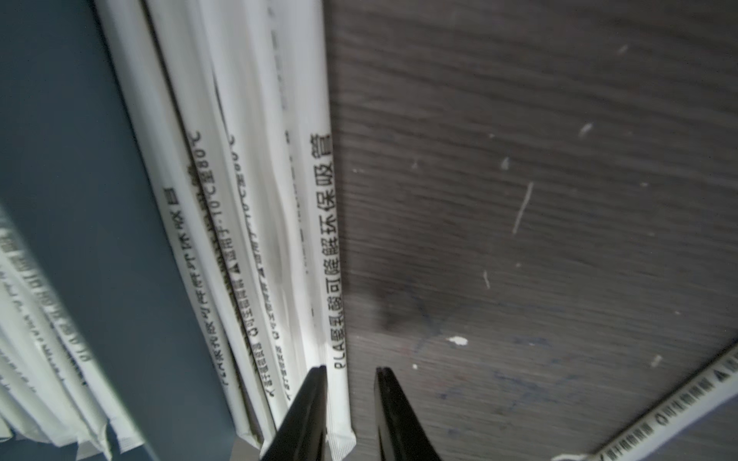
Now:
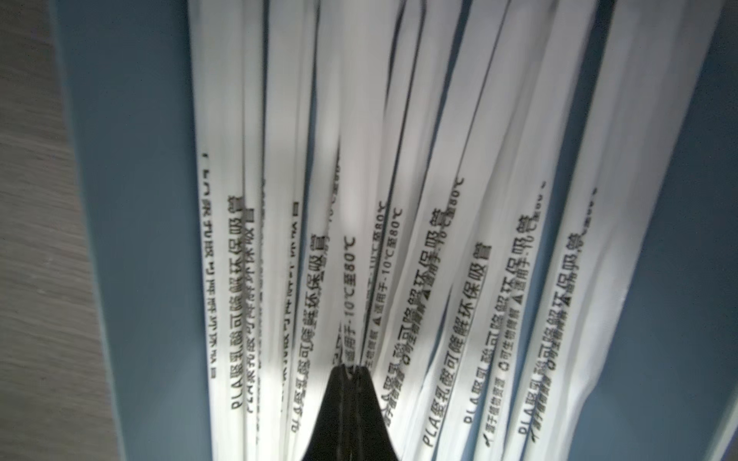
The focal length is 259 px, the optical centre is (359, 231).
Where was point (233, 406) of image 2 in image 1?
out of view
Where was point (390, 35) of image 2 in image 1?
out of view
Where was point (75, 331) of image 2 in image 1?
out of view
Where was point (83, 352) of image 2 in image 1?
out of view
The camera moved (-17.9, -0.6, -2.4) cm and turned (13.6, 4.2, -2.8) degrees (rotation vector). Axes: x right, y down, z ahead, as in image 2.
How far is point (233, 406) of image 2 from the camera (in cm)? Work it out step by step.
Same point in image 1: out of view, so can't triangulate
Estimated depth ≈ 11.4 cm
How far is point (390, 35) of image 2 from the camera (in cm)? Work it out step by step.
Same point in image 1: out of view, so can't triangulate
Estimated depth ≈ 7.9 cm
